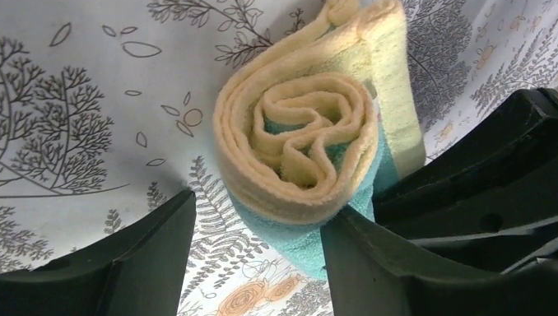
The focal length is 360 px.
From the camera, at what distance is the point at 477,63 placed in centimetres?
23.3

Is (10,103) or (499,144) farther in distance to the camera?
(499,144)

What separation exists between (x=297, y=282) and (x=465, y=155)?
16.2cm

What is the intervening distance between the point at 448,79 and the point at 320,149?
0.487 ft

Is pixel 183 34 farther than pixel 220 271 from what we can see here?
No

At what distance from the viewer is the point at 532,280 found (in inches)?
1.53

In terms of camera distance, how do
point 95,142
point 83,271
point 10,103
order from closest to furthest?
point 83,271, point 10,103, point 95,142

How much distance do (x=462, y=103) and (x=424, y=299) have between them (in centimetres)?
23.7

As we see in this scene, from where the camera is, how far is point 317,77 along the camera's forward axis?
0.125 metres

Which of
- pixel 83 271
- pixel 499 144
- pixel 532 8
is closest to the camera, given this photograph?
pixel 83 271

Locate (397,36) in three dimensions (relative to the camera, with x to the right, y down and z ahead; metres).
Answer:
(0.043, -0.044, 0.129)

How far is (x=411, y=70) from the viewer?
19.0 centimetres

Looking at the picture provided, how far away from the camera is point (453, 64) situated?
0.214 metres

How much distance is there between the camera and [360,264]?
0.291ft

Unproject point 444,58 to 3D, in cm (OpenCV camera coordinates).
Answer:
(9.3, -5.7, 20.3)

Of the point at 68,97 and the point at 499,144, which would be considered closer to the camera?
the point at 68,97

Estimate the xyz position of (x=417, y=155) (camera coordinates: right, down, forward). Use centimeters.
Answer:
(6.9, -0.2, 18.1)

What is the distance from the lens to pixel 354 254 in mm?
94

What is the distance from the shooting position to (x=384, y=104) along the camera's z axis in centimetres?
14.9

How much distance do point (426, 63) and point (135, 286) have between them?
18.2cm

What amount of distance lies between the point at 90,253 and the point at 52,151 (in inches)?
1.59

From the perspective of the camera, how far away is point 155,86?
0.110 metres

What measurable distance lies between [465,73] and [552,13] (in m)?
0.091
